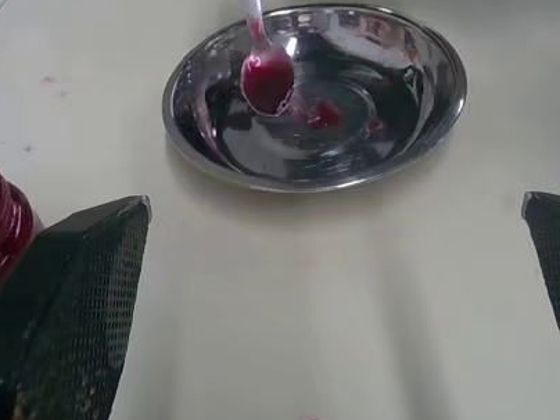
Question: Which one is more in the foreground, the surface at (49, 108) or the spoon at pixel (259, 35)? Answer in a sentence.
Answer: Of the surface at (49, 108) and the spoon at pixel (259, 35), the one in front from the camera's view is the spoon at pixel (259, 35).

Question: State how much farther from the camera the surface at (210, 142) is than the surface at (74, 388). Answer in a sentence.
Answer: Relative to the surface at (74, 388), the surface at (210, 142) is further back by 19 centimeters.

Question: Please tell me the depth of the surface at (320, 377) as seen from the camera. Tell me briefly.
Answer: The scene depth at the surface at (320, 377) is 20 centimeters.

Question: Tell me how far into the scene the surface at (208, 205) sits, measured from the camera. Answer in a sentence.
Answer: In this image, the depth of the surface at (208, 205) is roughly 26 centimeters.

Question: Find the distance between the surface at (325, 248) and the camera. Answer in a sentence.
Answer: From where the picture was taken, the surface at (325, 248) is about 23 centimeters away.

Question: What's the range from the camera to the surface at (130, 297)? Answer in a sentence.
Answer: The surface at (130, 297) lies at roughly 10 centimeters from the camera.

